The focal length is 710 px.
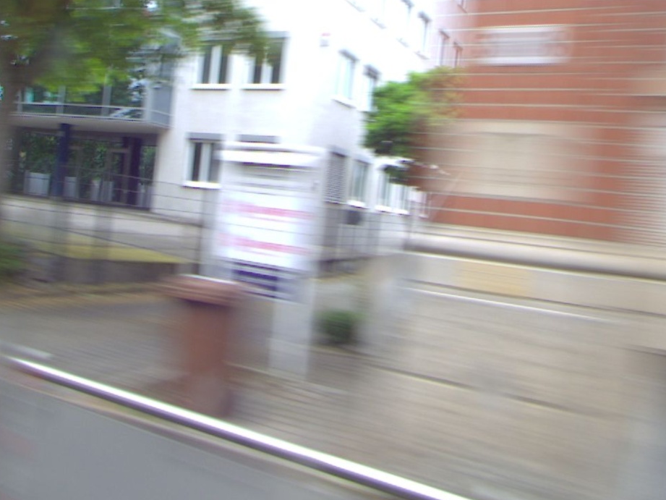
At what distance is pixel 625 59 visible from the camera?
3642 millimetres

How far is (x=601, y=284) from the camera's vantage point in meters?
3.47

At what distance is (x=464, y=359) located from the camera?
12.0ft

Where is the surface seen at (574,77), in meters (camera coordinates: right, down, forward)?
(1.16, -0.82, 3.61)

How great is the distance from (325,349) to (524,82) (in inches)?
189

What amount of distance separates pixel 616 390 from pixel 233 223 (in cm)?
365

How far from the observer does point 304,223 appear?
5.89m

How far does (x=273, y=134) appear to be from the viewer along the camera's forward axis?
22766 mm

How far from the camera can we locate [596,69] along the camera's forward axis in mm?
3572

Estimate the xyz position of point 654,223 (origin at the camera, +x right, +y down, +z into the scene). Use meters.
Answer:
(1.54, -0.13, 3.64)

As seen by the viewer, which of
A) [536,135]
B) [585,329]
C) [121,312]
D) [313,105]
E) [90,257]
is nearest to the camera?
[585,329]

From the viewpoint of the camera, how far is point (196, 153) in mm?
26191

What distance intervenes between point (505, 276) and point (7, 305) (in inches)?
257

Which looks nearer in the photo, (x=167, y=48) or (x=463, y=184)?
(x=463, y=184)

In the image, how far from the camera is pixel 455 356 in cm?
370

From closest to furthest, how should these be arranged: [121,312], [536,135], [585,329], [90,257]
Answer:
[585,329] → [536,135] → [121,312] → [90,257]

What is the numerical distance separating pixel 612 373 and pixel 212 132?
21.4m

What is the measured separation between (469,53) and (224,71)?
2403cm

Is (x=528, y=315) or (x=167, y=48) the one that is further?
(x=167, y=48)

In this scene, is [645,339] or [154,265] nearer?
[645,339]

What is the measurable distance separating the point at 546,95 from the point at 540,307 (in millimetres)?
1007

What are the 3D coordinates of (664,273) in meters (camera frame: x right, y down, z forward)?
(1.51, 0.10, 3.47)

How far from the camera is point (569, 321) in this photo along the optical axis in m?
3.49
